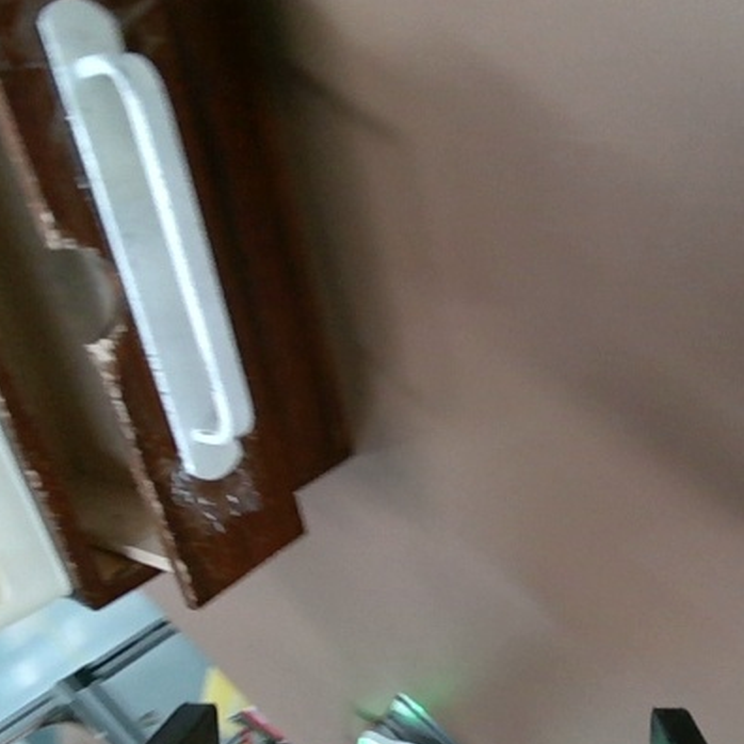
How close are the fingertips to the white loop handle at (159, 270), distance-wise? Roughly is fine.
The white loop handle at (159, 270) lies roughly 10 in from the fingertips.
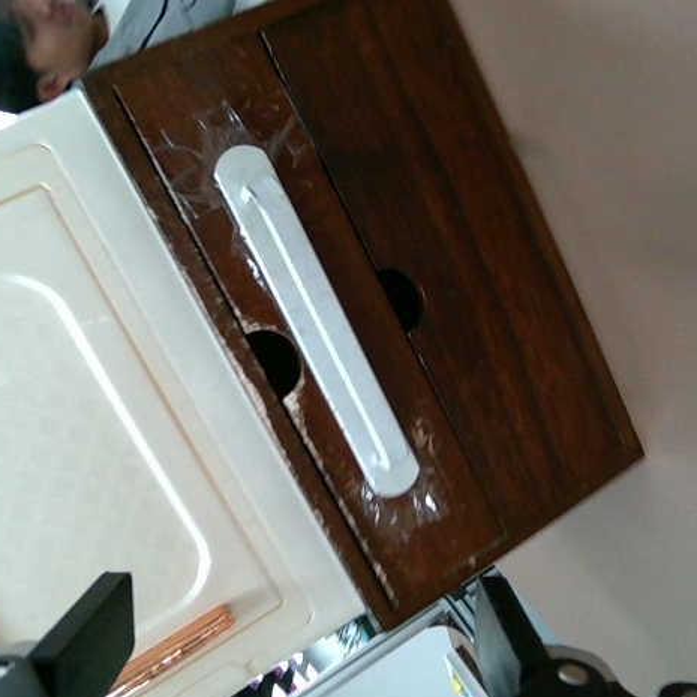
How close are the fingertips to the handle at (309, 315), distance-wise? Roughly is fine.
The handle at (309, 315) lies roughly 7 in from the fingertips.
